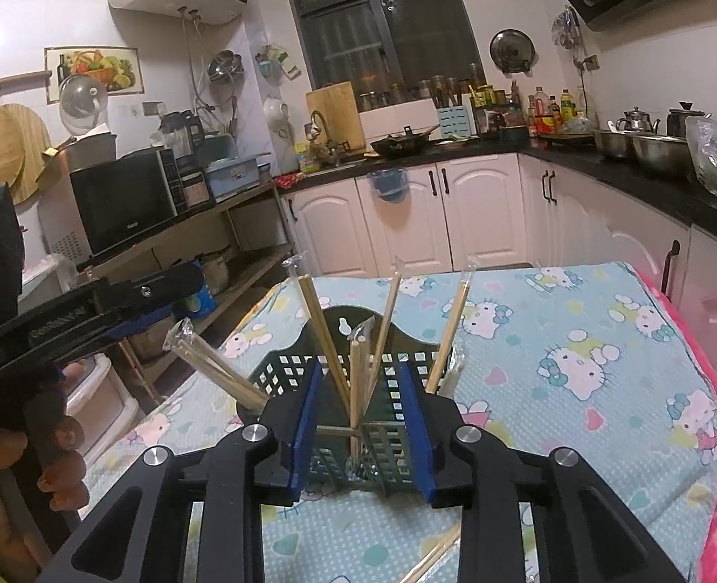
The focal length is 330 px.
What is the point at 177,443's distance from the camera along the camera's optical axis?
0.367 metres

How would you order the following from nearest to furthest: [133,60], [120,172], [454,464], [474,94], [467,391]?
[454,464] → [467,391] → [120,172] → [133,60] → [474,94]

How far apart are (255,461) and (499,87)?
220.6cm

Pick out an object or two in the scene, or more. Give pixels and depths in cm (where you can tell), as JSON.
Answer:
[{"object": "cartoon-cat cloth", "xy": [551, 367], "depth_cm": 34.4}, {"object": "basket", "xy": [347, 361]}]

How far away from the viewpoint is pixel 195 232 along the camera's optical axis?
1550mm

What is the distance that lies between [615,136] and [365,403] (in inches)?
31.84

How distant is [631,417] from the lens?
0.769ft

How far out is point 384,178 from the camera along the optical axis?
144.6cm

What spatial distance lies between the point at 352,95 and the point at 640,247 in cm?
188.7

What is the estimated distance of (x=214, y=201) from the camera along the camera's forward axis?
1.216 meters

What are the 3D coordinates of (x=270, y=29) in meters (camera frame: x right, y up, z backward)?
(-0.611, 1.812, -1.702)

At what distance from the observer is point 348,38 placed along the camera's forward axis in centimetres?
181.5

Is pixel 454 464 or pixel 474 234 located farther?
pixel 474 234

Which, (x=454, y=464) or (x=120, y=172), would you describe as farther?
(x=120, y=172)

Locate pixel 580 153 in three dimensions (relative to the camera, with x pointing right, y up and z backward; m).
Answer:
(0.633, 0.392, -0.726)

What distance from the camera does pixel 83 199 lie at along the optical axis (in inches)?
25.72

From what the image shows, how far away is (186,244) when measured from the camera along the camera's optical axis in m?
1.478

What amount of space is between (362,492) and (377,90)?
7.260 ft
